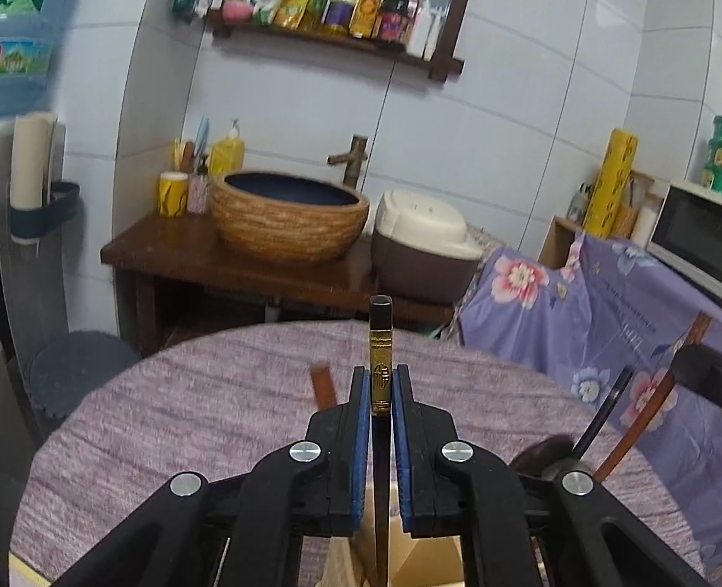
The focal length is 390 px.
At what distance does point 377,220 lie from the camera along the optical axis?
0.800 metres

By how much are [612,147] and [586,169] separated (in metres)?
0.218

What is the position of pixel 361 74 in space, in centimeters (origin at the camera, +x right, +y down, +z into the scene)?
(-0.5, -64.0, 100.4)

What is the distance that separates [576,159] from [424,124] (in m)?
0.575

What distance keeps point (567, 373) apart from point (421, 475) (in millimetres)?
978

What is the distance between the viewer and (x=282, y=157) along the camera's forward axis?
1.093 meters

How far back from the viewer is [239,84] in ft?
3.214

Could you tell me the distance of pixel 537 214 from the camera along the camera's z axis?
1241mm

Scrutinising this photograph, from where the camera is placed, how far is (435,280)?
776 millimetres

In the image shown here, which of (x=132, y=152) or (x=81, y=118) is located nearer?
(x=81, y=118)

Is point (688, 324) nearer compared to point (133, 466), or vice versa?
point (133, 466)

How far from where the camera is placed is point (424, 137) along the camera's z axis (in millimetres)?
1102

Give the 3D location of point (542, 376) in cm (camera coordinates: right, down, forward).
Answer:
(31.2, 14.7, 60.8)

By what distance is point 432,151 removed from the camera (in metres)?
1.125

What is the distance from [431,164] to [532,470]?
107.9 cm

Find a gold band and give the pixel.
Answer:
(381, 354)

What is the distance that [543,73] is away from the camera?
1019mm

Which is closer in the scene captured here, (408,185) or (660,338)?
(660,338)
